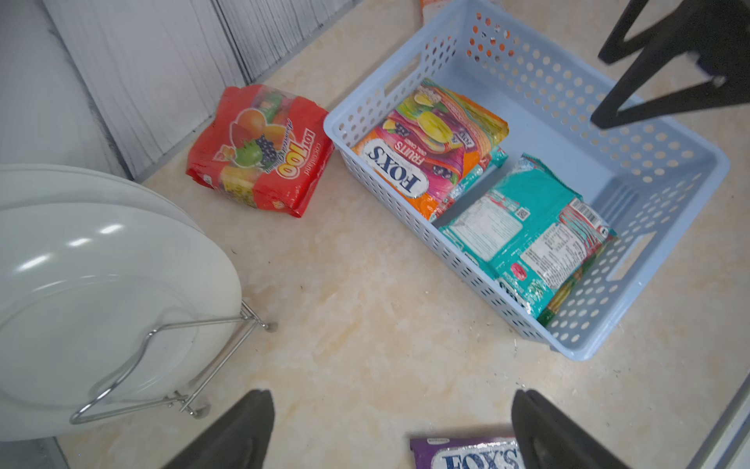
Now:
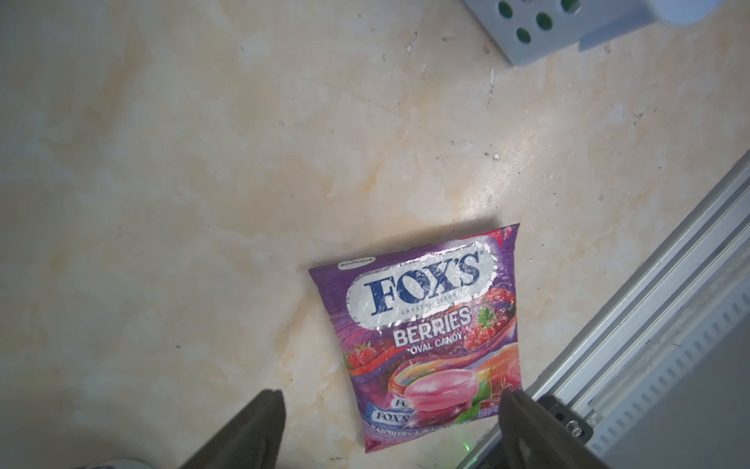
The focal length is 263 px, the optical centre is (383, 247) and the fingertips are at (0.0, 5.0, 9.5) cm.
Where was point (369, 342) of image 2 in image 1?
out of view
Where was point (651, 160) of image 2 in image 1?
[640, 402]
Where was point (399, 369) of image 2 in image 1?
out of view
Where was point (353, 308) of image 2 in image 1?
out of view
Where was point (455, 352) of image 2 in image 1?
out of view
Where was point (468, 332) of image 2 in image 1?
out of view
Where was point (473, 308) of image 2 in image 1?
out of view
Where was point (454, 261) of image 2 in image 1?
[499, 452]
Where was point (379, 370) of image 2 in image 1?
out of view
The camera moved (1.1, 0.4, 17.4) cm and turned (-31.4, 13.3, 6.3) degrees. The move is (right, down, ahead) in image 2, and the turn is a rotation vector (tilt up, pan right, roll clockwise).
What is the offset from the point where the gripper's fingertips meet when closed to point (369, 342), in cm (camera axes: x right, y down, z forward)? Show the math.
In image 1: out of view, so can't triangulate
Estimated depth ≈ 16.5 cm
Right of the camera ≈ -0.9 cm
Down from the camera ≈ 5.6 cm
From the fingertips = (right, down, depth) - fingertips = (-0.9, 5.6, 16.5) - (0.0, 5.0, 9.5) = (-0.9, 0.6, 7.0) cm
If I closed now, would that point be between the fingertips? no
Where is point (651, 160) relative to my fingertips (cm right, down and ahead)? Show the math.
In image 1: (640, 402)
Lens distortion: small
With the camera's turn undone = (640, 402) rotated by (31.4, -13.3, -6.3) degrees = (527, 214)
Parallax in x = 527 - 651 = -124 px
Pixels from centre = 527 - 383 = 144 px
Depth = (focal length · move right - pixels from centre · move ahead) / parallax = (263 · 1.1 - 144 · 17.4) / (-124) = (289.3 - 2505.6) / (-124) = -2216.3 / (-124) = 17.9 cm
Right of the camera ≈ 18.3 cm
Down from the camera ≈ -5.7 cm
From the fingertips = (right, down, depth) - fingertips = (18.3, -5.7, 17.9) - (0.0, 5.0, 9.5) = (18.3, -10.7, 8.4) cm
If I closed now, would that point be between the fingertips? no
